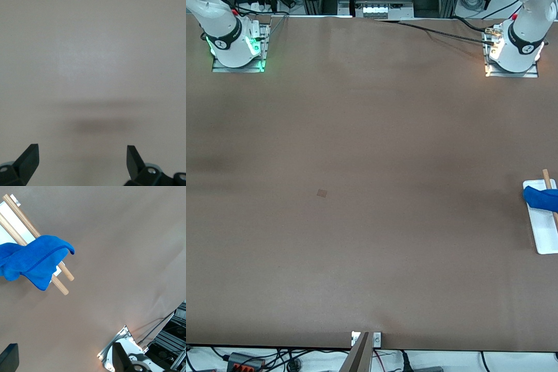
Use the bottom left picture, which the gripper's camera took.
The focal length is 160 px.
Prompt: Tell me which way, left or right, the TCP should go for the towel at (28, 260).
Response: left

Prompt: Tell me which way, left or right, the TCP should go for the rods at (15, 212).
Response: left

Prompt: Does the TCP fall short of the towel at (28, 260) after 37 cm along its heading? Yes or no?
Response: no

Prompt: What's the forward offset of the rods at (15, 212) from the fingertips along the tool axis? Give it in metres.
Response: 0.171

